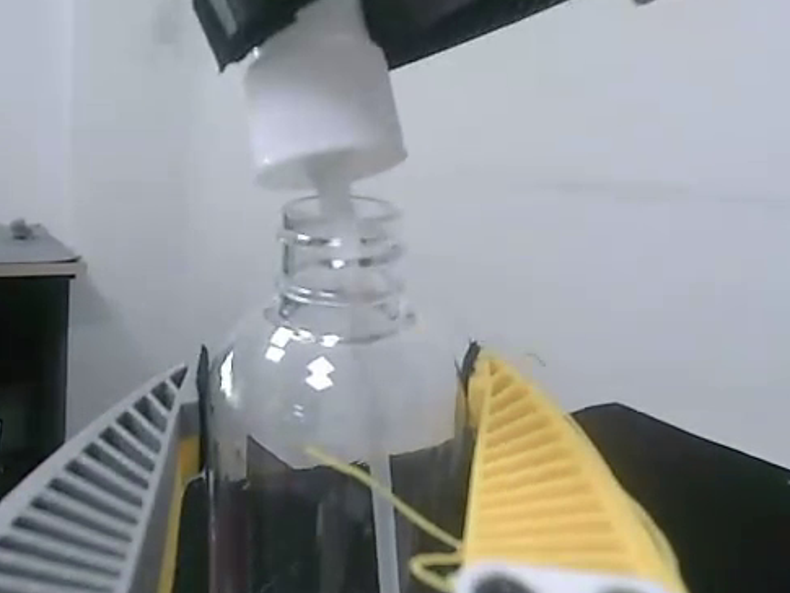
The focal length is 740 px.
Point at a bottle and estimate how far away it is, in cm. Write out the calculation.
Pixel: (333, 370)
Edges: (209, 421), (463, 421)
Size in pixels = 463 - 209 = 254 px
Actual size ~ 4.1 cm
Distance = focal length * actual size / size in pixels = 740 * 4.1 / 254 = 11.9 cm
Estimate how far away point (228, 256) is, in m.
1.546
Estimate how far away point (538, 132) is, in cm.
80.2
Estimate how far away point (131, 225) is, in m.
1.720
